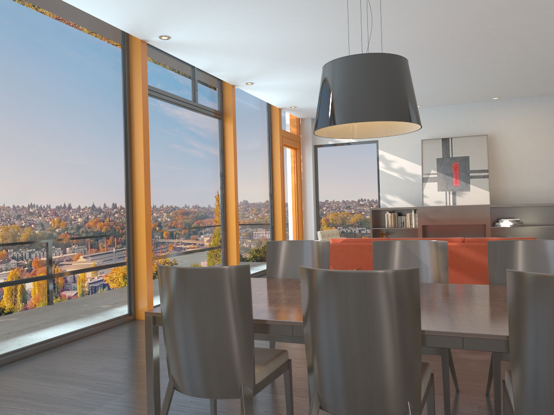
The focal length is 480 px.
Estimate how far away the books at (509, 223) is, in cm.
862.1
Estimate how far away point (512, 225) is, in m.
8.601
